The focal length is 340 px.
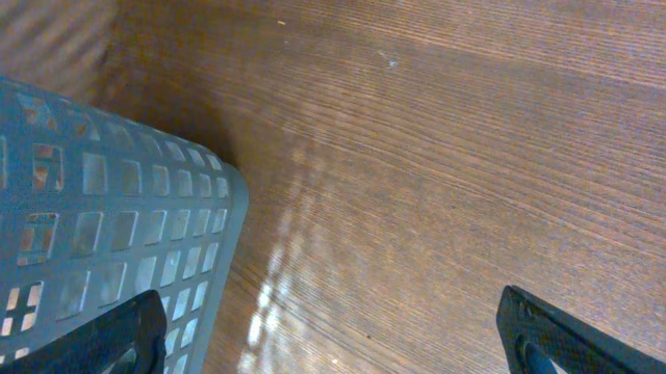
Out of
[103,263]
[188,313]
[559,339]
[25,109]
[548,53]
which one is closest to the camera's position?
[559,339]

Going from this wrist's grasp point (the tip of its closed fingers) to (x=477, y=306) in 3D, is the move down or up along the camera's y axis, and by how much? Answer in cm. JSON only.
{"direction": "down", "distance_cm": 5.7}

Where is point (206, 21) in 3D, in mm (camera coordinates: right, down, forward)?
(-148, -194, 390)

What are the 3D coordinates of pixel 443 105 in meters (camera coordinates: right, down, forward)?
(0.089, -0.067, 0.274)

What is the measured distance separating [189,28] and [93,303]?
33.2 cm

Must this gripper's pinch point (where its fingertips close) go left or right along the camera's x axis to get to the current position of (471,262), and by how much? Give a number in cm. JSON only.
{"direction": "right", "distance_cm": 10.7}

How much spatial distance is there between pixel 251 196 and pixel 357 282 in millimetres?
139

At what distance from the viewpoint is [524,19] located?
253 mm

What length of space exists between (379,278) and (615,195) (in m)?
0.179

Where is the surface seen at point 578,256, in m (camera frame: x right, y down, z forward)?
(0.168, 0.047, 0.231)

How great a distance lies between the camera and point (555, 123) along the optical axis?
9.50 inches

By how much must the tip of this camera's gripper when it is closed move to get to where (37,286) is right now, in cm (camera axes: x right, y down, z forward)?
(-14.3, 1.4, 6.8)

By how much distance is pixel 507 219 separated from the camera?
0.250 m

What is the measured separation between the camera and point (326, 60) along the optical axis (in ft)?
1.055

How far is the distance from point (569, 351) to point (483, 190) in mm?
204

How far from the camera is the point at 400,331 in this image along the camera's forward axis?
0.278 m

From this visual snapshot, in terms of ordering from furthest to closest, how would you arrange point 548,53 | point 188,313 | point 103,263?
point 188,313 → point 548,53 → point 103,263

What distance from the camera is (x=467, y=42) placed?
269mm

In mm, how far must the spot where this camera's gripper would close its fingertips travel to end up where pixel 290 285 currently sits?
238

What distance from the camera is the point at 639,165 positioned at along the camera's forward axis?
0.220m

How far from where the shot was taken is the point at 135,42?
44.0 centimetres

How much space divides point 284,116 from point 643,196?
0.289 meters

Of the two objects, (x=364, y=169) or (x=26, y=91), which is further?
(x=364, y=169)

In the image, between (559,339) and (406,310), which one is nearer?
(559,339)

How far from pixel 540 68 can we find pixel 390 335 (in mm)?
239

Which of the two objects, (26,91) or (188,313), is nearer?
(26,91)

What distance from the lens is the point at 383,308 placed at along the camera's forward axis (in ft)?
0.935
